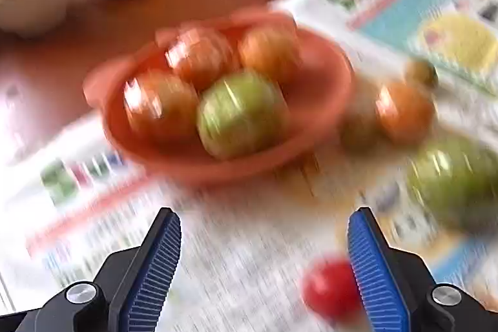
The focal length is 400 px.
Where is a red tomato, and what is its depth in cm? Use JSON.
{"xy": [328, 286], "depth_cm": 15.0}
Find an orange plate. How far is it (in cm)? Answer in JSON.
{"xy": [318, 97], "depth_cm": 25.1}
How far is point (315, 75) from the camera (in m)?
0.263
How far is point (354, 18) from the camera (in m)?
0.336
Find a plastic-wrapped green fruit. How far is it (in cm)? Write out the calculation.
Position in the image: (242, 114)
Edges: (197, 130), (283, 98)
Size in pixels = √((283 - 197)² + (130 - 98)²) = 92 px
Actual size ≈ 4.8 cm
Depth = focal length · actual size / size in pixels = 400 · 4.8 / 92 = 20.9 cm
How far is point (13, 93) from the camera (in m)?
0.290
